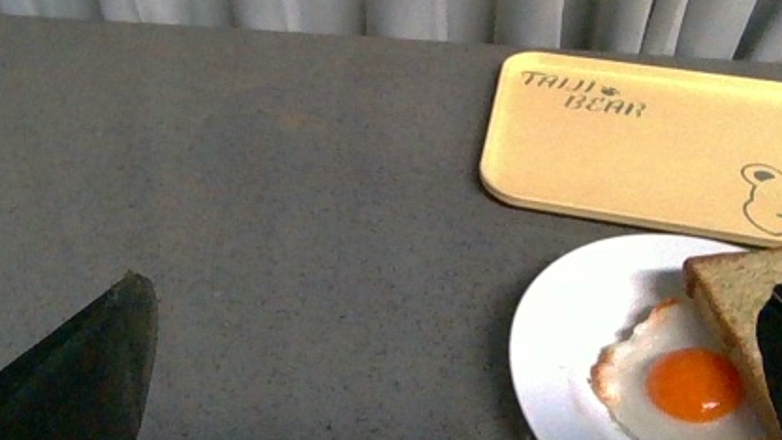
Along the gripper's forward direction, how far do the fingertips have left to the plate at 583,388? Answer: 189 mm.
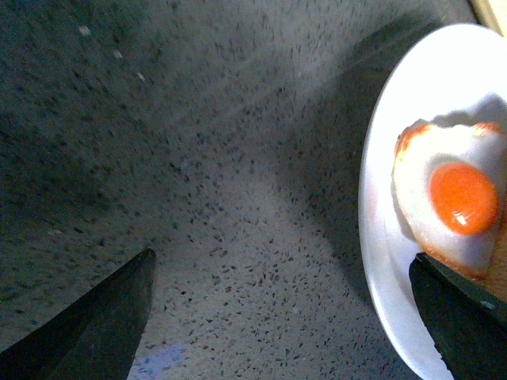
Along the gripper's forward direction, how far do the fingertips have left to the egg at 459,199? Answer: 69 mm.
